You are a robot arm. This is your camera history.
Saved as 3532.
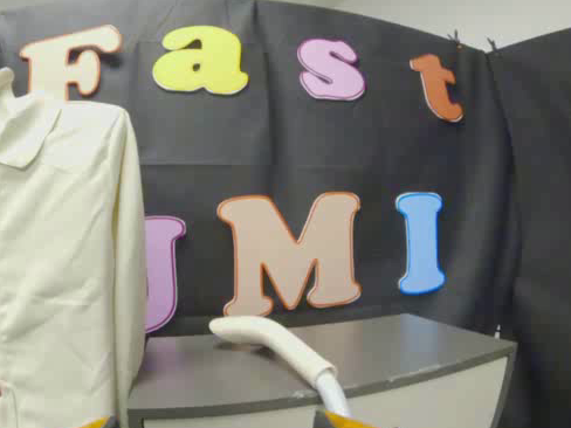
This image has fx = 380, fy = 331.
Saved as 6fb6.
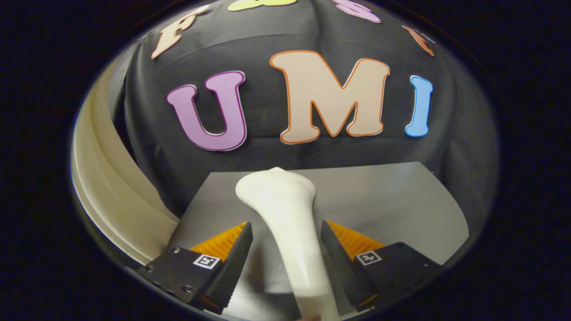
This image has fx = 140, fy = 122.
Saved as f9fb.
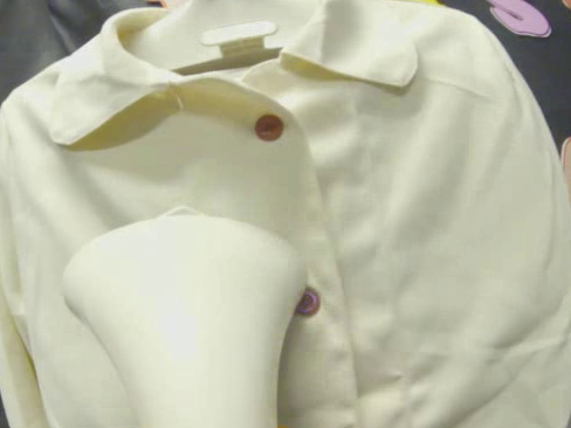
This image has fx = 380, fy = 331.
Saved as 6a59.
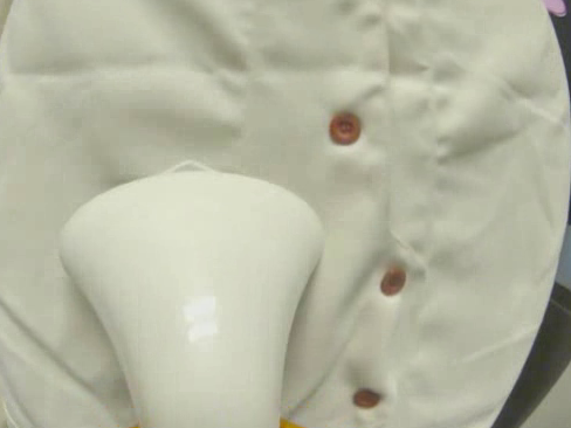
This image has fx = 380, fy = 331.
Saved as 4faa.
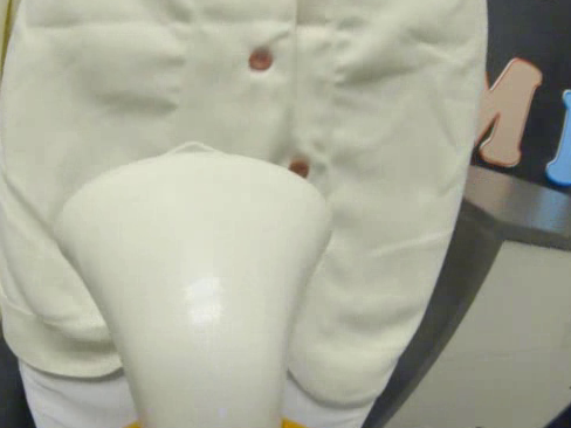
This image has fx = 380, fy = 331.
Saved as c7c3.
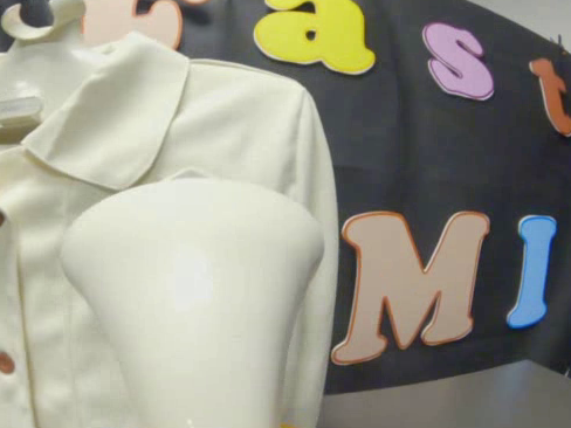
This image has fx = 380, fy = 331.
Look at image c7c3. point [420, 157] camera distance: 621 mm
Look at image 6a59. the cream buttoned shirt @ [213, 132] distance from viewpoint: 158 mm
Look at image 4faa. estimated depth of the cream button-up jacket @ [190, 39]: 203 mm
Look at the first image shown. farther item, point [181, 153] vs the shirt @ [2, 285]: point [181, 153]
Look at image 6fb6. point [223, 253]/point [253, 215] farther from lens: point [253, 215]
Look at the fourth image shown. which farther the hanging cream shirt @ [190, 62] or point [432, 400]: point [432, 400]
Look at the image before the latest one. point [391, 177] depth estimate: 259 mm
